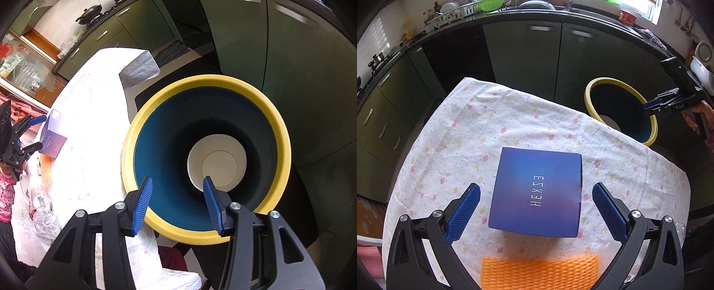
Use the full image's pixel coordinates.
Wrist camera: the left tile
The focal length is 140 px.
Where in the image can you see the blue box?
(52, 136)

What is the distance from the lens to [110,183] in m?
0.165

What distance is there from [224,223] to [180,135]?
223mm

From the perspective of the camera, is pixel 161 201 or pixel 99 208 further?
pixel 161 201

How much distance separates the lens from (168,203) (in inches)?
8.11

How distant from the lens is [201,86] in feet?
0.660

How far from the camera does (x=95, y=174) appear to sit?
0.536 ft

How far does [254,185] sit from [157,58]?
5.223 feet

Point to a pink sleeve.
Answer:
(5, 201)

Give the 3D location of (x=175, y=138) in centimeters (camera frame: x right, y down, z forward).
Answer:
(-0.3, -1.4, 27.4)

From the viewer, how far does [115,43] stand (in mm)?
1023

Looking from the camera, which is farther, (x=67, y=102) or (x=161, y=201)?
(x=67, y=102)

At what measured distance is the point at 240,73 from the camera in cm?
63.6

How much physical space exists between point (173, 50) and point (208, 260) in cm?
189.5

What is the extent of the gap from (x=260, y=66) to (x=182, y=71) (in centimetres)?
81.1

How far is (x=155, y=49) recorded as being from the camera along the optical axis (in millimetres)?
1278

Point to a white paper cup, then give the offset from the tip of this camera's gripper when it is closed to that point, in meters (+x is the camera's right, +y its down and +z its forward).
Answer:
[217,165], offset (0.090, 0.007, 0.166)

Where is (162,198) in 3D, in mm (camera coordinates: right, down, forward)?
(-24, 85, 208)

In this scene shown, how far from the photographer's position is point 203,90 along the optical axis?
0.205m
